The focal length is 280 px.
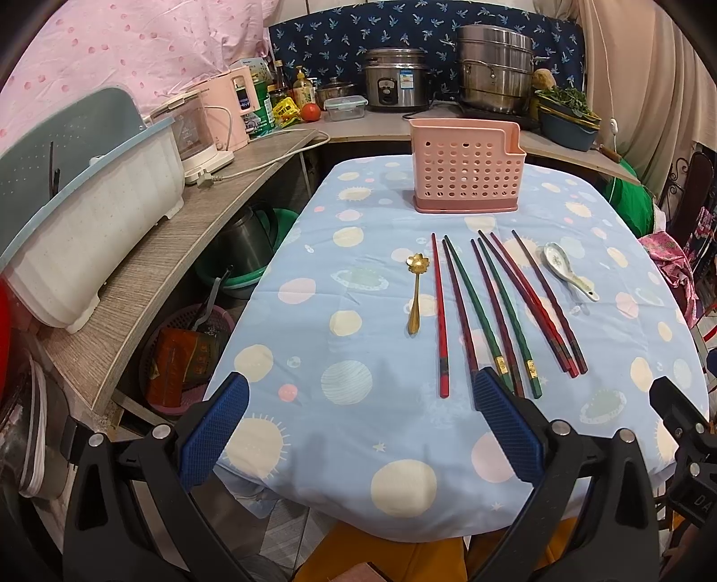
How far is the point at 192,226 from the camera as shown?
1.207 ft

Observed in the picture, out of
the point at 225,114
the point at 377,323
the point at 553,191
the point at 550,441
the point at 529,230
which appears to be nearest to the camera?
the point at 550,441

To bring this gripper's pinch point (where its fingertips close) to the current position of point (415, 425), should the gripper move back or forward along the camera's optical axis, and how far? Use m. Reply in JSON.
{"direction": "forward", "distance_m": 0.081}

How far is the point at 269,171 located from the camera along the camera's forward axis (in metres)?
0.490

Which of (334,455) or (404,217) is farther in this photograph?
(404,217)

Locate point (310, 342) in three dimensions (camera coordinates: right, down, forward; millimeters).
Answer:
(-52, 55, 283)

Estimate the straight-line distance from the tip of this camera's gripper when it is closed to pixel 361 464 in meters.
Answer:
0.124

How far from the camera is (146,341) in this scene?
1.696ft

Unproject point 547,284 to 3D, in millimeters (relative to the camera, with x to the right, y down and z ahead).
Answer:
(237, -8, 288)

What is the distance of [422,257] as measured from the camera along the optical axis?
34.3 cm

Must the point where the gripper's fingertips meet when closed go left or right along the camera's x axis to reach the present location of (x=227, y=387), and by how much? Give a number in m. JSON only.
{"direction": "left", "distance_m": 0.050}

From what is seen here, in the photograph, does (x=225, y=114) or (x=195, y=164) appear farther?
(x=225, y=114)

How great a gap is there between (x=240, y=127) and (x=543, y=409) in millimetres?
887

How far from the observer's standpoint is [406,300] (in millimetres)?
307

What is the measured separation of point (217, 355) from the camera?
527mm

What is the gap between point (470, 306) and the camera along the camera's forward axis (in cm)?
28.9

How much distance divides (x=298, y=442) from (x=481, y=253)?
31.6 cm

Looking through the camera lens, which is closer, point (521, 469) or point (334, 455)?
point (521, 469)

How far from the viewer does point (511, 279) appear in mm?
307

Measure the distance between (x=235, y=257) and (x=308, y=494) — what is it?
578mm

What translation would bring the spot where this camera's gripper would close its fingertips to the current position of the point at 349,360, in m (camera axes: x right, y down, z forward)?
(-0.009, 0.034, 0.133)

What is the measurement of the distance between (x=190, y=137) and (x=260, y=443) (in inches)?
25.44

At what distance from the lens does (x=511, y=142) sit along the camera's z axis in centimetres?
36.7

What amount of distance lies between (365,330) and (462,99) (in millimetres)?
931

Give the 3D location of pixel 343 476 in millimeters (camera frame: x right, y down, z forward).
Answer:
(-13, 151, 187)

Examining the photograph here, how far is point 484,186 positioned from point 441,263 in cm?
16.8

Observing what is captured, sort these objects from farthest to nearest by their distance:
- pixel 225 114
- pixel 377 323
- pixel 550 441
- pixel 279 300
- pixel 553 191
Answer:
pixel 225 114
pixel 553 191
pixel 279 300
pixel 377 323
pixel 550 441
